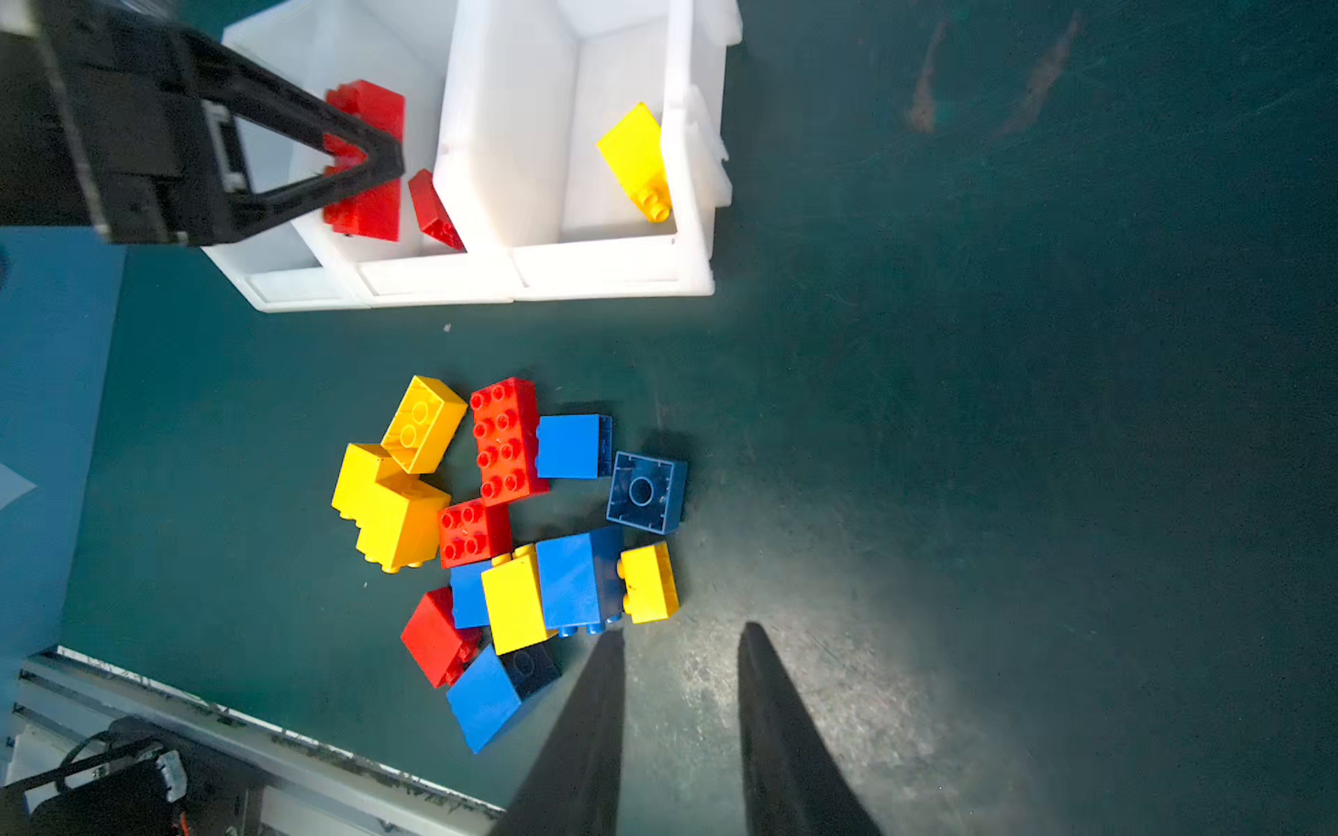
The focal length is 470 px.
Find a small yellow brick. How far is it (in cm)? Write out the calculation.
Pixel: (649, 582)
Opposite edges: (625, 588), (674, 579)
Span in the image = sqrt((674 - 625)**2 + (588 - 579)**2) = 50 px
Actual span ~ 2.5 cm
Distance = focal length * actual span / span in the image = 470 * 2.5 / 50 = 23.5 cm
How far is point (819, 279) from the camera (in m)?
0.234
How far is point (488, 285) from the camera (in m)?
0.265
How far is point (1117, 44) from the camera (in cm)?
20.1
